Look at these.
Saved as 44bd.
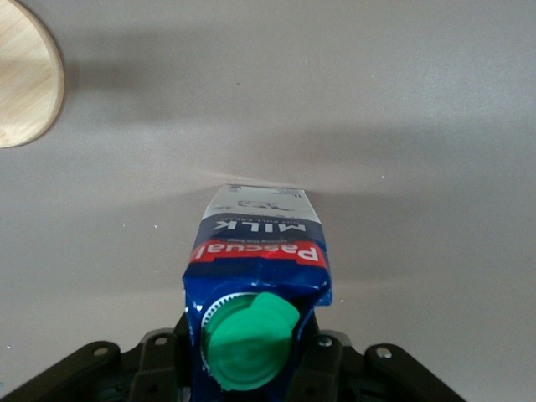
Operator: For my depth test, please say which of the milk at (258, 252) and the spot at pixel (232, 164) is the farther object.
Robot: The spot at pixel (232, 164) is further.
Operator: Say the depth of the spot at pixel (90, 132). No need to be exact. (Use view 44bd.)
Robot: Estimated at 28 centimetres.
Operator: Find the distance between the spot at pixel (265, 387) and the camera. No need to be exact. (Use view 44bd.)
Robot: About 12 centimetres from the camera.
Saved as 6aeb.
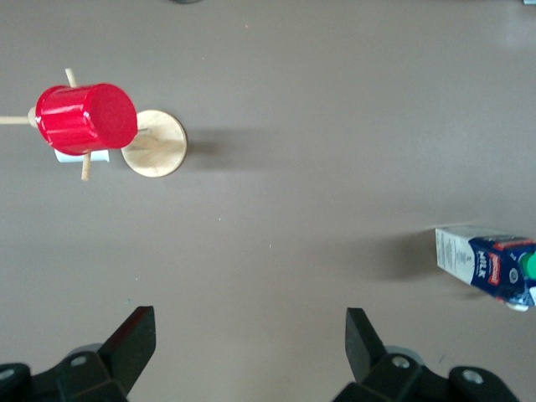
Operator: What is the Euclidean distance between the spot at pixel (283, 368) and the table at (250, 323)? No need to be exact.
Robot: The distance is about 11 centimetres.
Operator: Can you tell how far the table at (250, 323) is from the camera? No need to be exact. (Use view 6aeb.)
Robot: It's 64 centimetres away.
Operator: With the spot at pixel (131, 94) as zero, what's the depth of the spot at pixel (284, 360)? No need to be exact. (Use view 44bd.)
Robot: Estimated -16 centimetres.
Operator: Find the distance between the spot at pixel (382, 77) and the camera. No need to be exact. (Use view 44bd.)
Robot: 27 centimetres or so.
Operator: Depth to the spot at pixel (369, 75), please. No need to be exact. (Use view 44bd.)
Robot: Maybe 27 centimetres.
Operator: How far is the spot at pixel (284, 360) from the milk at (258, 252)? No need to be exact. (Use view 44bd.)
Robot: I get 4 centimetres.
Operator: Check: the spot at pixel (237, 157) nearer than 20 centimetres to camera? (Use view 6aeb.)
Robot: No.
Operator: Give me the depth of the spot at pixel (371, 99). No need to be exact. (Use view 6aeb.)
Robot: Around 58 centimetres.
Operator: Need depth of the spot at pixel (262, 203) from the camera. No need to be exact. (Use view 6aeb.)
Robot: I'd say 61 centimetres.
